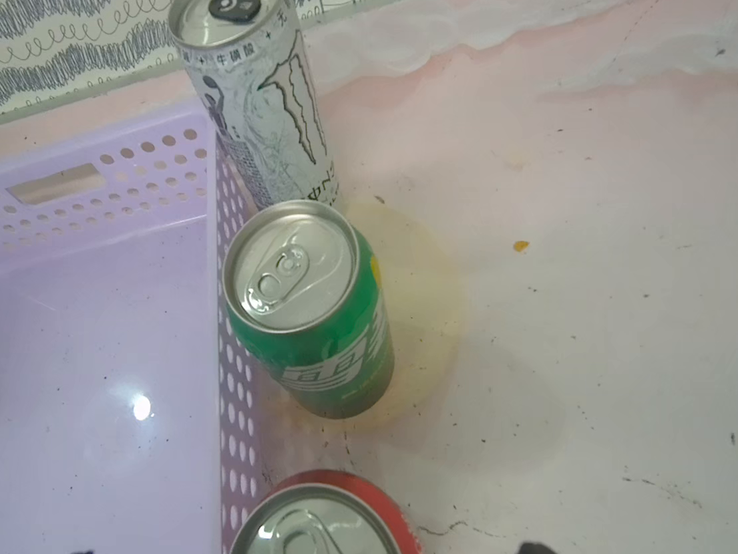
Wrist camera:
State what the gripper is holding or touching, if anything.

The gripper does not appear to be holding or touching anything.

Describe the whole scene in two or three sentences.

Three drink cans stand in a line on a pale, worn surface: a tall white one, a green one and a red one that is partly cut off. A light purple plastic basket with holes in its sides sits to their left. A strip of patterned material shows in the upper left corner.

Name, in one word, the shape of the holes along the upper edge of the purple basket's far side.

Round

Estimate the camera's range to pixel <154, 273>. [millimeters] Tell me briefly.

315 mm or so.

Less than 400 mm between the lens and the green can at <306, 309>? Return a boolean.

true

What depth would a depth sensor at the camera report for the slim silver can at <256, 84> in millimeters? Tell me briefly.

That's 202 mm.

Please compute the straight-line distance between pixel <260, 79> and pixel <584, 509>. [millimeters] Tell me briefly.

roughly 240 mm

